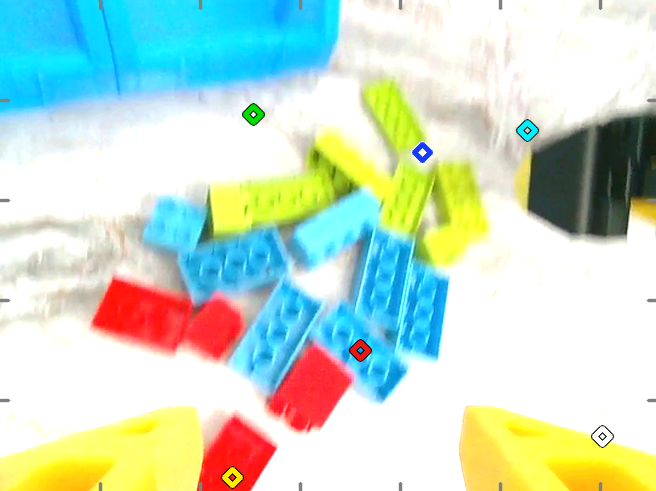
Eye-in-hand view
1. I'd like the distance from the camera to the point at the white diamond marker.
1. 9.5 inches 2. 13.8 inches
2
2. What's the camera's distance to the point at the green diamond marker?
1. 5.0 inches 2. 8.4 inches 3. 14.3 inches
3
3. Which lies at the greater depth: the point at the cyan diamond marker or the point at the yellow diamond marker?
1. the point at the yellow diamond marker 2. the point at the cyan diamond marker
2
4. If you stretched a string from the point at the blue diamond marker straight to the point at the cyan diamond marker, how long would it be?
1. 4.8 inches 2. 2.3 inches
1
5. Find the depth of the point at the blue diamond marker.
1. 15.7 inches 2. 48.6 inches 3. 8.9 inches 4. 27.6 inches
1
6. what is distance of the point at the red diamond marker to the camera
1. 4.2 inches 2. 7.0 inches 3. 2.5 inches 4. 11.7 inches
4
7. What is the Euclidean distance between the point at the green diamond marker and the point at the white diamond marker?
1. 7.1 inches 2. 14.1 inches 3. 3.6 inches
2
